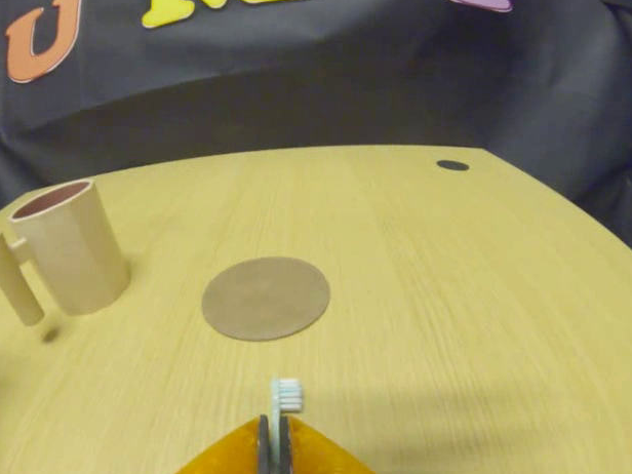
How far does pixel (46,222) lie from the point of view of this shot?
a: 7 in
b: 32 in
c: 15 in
a
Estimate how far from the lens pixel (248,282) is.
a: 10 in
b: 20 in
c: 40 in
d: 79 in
a
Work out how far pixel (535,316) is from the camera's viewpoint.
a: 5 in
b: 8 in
b
